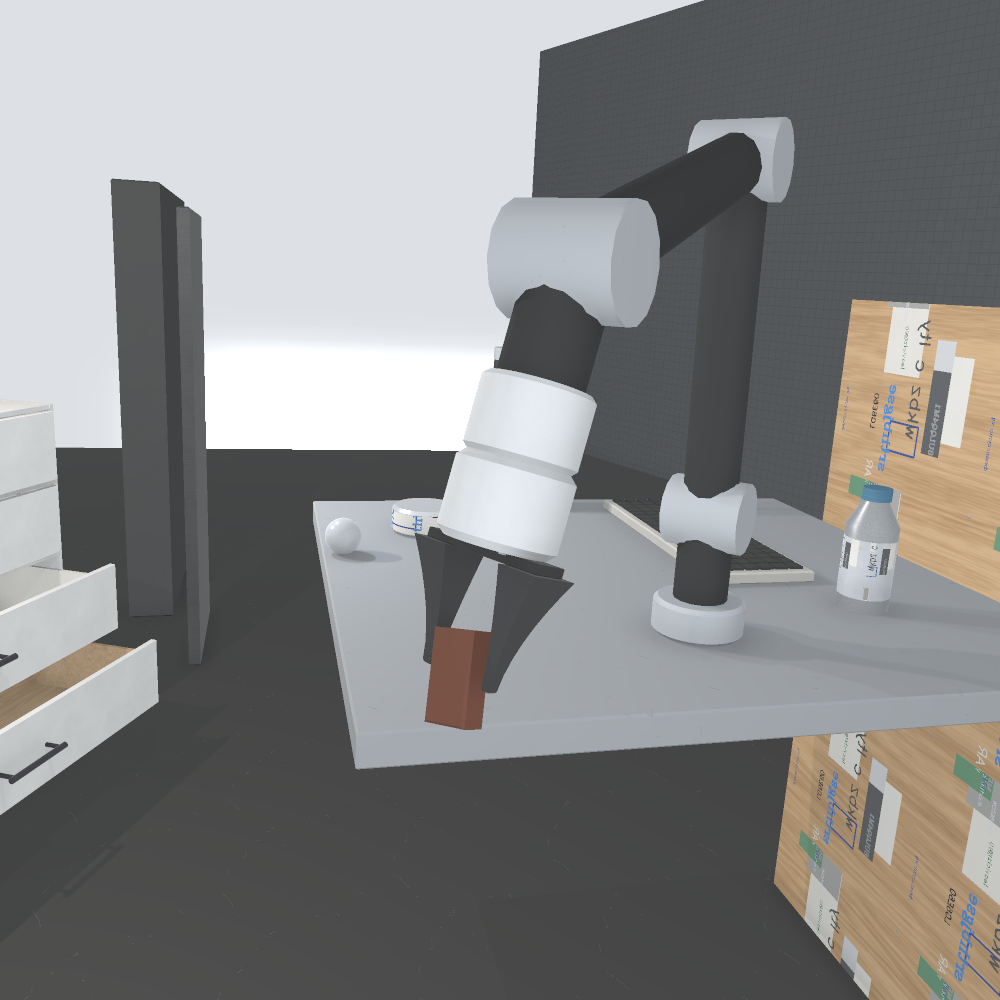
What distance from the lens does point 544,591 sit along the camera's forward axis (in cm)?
48.8

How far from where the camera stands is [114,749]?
2073 millimetres

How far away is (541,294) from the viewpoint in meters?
0.493

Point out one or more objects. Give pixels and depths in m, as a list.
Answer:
- can (415, 516): 1.173 m
- ball (343, 535): 1.078 m

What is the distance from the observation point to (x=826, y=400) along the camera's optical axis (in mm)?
4324

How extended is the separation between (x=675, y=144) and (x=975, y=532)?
429.9 centimetres

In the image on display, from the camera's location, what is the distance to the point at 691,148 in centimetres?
78.9

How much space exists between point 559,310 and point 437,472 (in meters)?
4.693

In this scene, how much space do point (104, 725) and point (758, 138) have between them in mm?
1579

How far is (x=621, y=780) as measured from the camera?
2.055 m

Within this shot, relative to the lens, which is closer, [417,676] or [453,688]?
[453,688]

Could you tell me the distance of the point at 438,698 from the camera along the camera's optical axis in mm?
515

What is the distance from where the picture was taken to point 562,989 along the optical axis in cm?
143.9

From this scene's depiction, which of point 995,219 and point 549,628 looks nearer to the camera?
point 549,628

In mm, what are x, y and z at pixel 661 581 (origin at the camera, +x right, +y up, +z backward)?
(184, -93, -1062)

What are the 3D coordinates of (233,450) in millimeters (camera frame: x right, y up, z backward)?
(-1565, 291, -5482)

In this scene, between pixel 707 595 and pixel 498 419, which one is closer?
pixel 498 419

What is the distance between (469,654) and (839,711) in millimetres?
410
